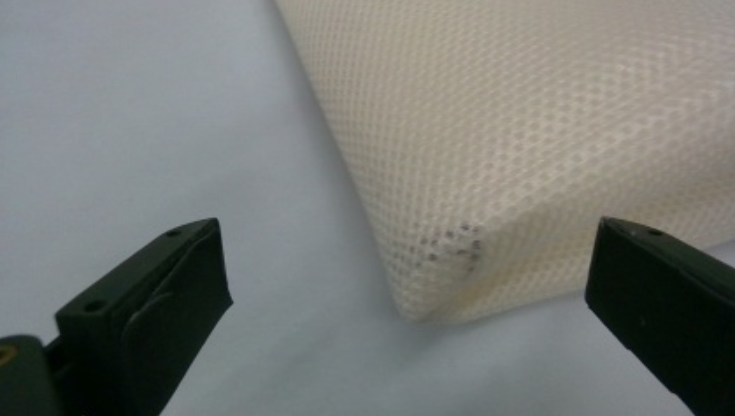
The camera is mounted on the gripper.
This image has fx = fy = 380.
The camera is separated from point (141, 192) by 17.9 centimetres.
The depth gap between point (237, 316) and the farther point (188, 114) is 4.0 centimetres.
The range from the camera to point (306, 95) is 20.5 centimetres.
From the lens, point (199, 304) is about 8.0 centimetres away.
